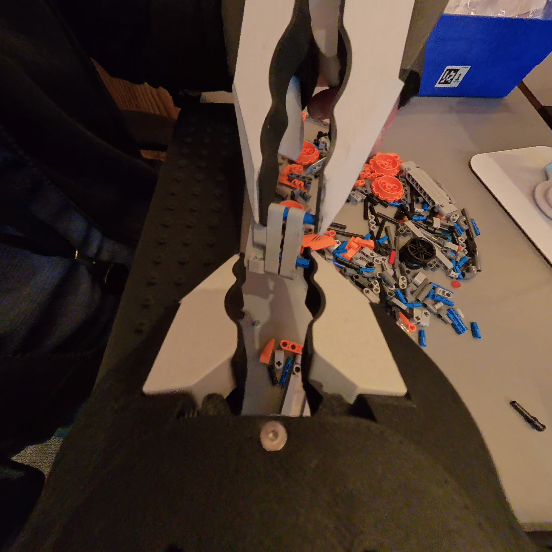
From the camera, how far is pixel (246, 158), in centimetres? A rough figure will do.
=> 11 cm
So which is further, pixel (65, 93) or pixel (229, 519)?
=> pixel (65, 93)
How far from the camera would you say pixel (341, 34) is, in centimetres? A rough figure will do.
=> 9 cm
Compared to pixel (320, 195), how much farther from the lens is pixel (535, 27), in centimetres? A rough figure will do.
=> 22 cm
From the camera, how far is pixel (363, 39), in centimetres? A rough figure will do.
=> 9 cm
